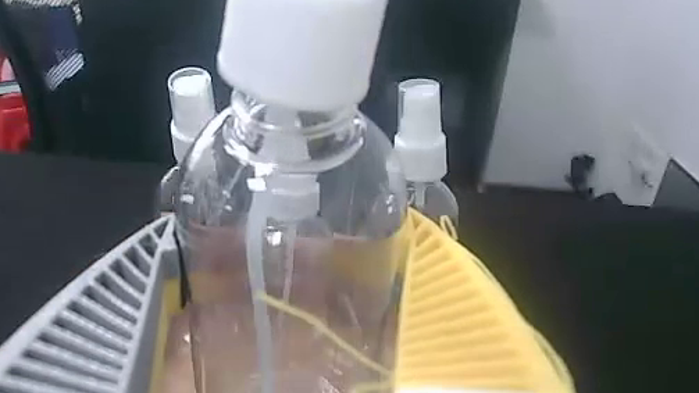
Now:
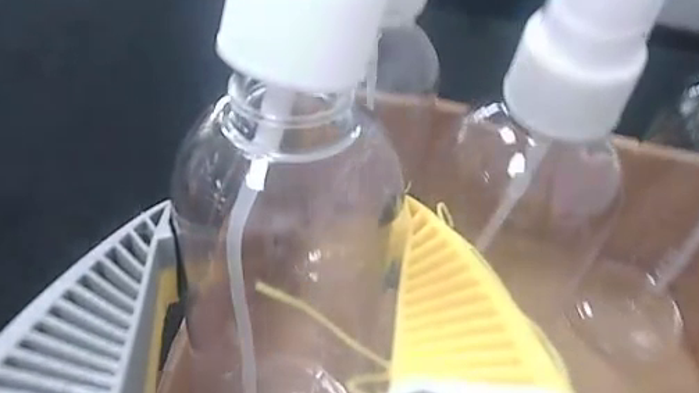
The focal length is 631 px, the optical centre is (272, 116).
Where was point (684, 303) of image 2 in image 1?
hidden
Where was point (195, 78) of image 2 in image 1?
[105, 239]
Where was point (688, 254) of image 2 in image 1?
hidden
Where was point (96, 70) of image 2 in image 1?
[27, 241]
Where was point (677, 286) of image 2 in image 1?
hidden
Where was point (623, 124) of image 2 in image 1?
hidden
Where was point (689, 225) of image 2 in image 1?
hidden
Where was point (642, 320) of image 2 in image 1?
hidden
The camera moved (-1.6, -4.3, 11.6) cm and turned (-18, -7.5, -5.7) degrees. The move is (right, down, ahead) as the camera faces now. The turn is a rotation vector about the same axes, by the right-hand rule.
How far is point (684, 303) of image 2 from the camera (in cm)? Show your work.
In image 1: hidden, so can't triangulate
Estimated depth ≈ 20.7 cm
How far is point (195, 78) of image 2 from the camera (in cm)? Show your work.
In image 1: (105, 239)
Lens distortion: small
Corrected for the turn = (105, 239) rotated by (18, 7.5, 5.7) degrees = (191, 26)
Shift in y = 26 − 78 = -52 px
Pixels from centre = 26 − 116 = -90 px
Depth = (focal length × move down − pixels from centre × move ahead) / shift = (631 × (-4.3) − (-90) × 11.6) / (-52) = (-2713.3 − (-1044)) / (-52) = -1669.3 / (-52) = 32.1 cm
